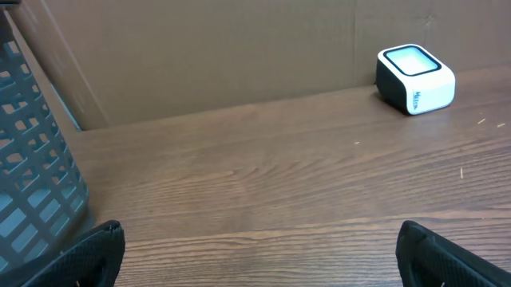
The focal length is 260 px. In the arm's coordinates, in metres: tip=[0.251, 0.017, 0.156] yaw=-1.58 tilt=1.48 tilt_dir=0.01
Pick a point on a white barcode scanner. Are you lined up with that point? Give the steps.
White barcode scanner: at (416, 80)
Spot straight below the gripper: below the image
Gap right in the image ≈ 0.253 m
Gap up in the image ≈ 0.357 m
Image right, in the arm's axes = (cos(yaw), sin(yaw)) = (cos(-1.58), sin(-1.58)) = (-0.009, -1.000)
Image up, in the arm's axes = (-sin(yaw), cos(yaw)) = (1.000, -0.009)
Move = gap right · image right + gap up · image up = 0.253 · (-0.009, -1.000) + 0.357 · (1.000, -0.009) = (0.355, -0.256) m
New position = tip + move = (0.251, 0.017) + (0.355, -0.256) = (0.606, -0.239) m
Distance to move = √(0.355² + (-0.256)²) = 0.438 m
Lined up (within 0.02 m)? 0.438 ≥ 0.02, so no
